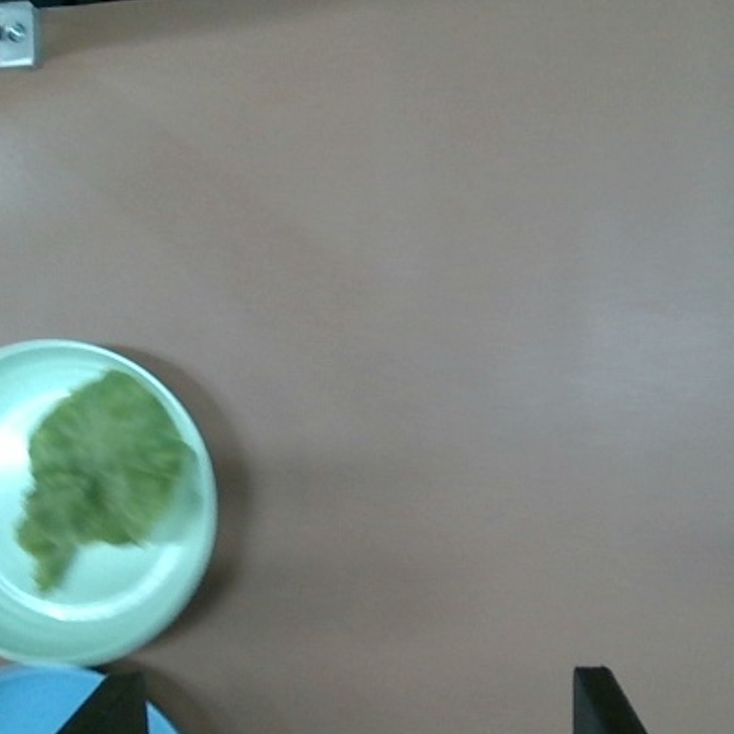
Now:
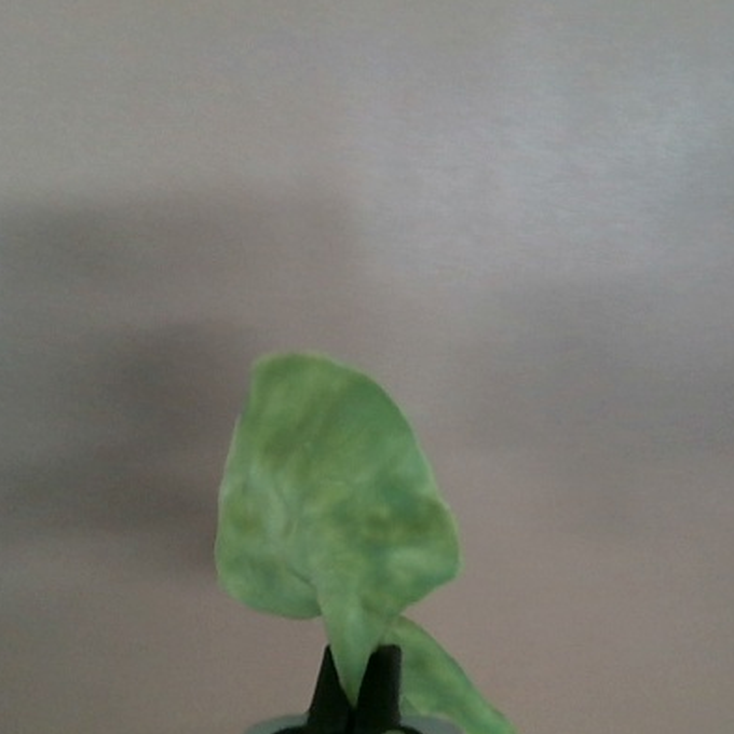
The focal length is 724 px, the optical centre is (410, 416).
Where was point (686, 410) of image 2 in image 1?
out of view
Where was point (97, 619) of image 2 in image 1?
[387, 581]
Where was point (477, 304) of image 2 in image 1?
[673, 361]
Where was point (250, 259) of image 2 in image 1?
[520, 327]
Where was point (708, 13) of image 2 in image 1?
out of view
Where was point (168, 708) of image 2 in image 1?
[429, 663]
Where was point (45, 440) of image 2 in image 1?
[372, 443]
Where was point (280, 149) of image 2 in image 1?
[544, 259]
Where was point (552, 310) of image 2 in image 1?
[727, 366]
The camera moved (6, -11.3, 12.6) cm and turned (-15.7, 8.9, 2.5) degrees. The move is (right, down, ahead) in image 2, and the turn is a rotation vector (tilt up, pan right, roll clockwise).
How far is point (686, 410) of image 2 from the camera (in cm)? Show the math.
In image 1: out of view, so can't triangulate
Estimated depth: about 33.1 cm
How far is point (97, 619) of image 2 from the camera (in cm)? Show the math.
In image 1: (387, 581)
Lens distortion: small
Corrected for the turn = (387, 581) rotated by (15.7, -8.9, -2.5) degrees = (277, 384)
Shift in y = 384 - 619 = -235 px
Pixels from centre = 384 - 416 = -32 px
Depth = (focal length * move down - pixels from centre * move ahead) / shift = (724 * (-11.3) - (-32) * 12.6) / (-235) = (-8181.2 - (-403.2)) / (-235) = -7778 / (-235) = 33.1 cm
